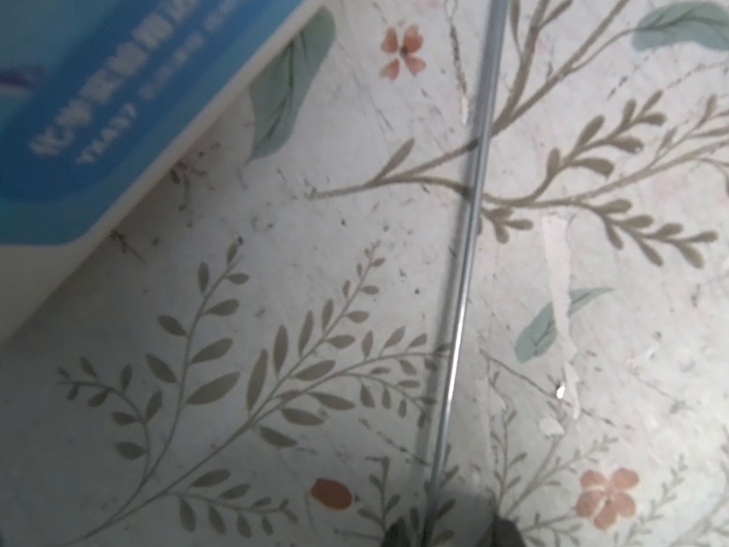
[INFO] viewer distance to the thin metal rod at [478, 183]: 3.6 inches
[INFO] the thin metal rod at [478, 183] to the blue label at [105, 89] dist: 2.5 inches
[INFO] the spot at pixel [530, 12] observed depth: 3.5 inches
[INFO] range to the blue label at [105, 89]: 2.7 inches
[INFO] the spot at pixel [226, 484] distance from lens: 4.1 inches
